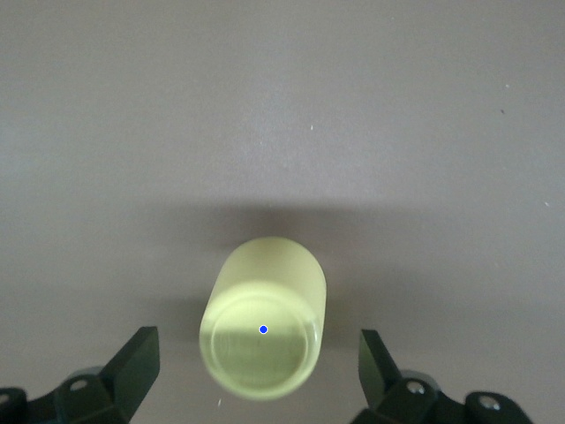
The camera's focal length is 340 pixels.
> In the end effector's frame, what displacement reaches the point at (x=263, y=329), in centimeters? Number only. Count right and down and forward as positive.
[0.1, -0.9, -1.0]
